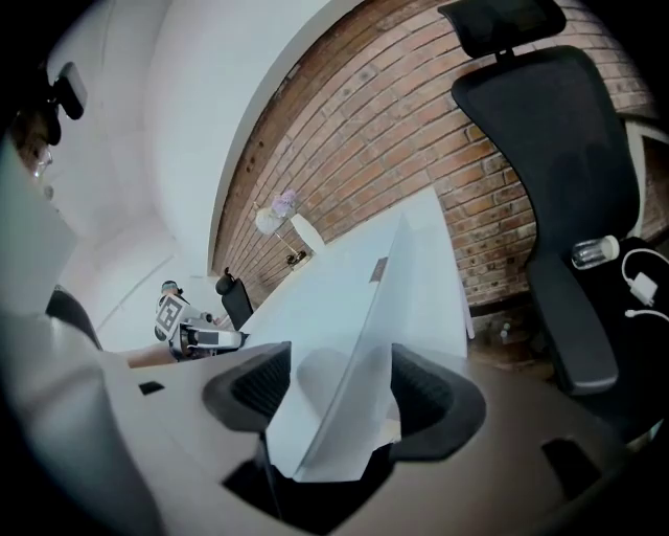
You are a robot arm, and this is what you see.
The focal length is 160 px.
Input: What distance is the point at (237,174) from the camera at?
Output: It's roughly 82.6cm from the lens.
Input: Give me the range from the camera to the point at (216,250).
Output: Somewhere near 172.5cm.
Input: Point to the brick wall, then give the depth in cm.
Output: (419,137), 39.9cm
